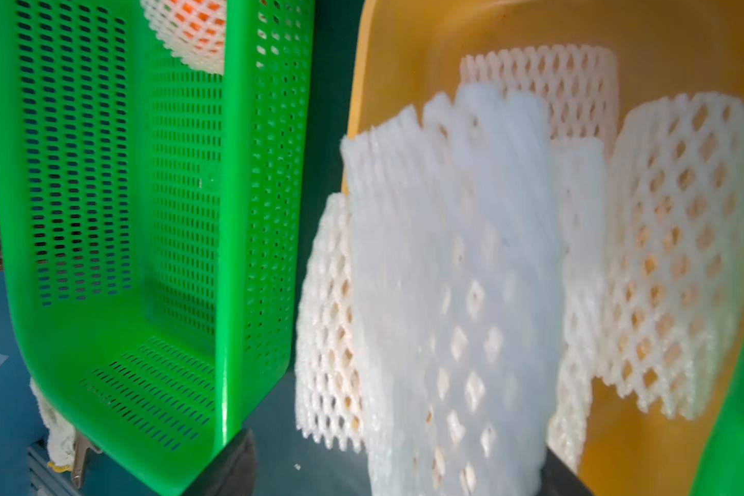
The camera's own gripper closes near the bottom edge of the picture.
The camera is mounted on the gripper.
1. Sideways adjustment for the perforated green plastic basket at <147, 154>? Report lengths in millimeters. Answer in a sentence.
Centering the tool tip on the perforated green plastic basket at <147, 154> calls for a sideways translation of 222mm left.
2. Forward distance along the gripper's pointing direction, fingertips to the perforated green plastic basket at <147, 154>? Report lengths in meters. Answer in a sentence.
Moving straight along its axis, the tool tip reaches the level of the perforated green plastic basket at <147, 154> after 0.273m.
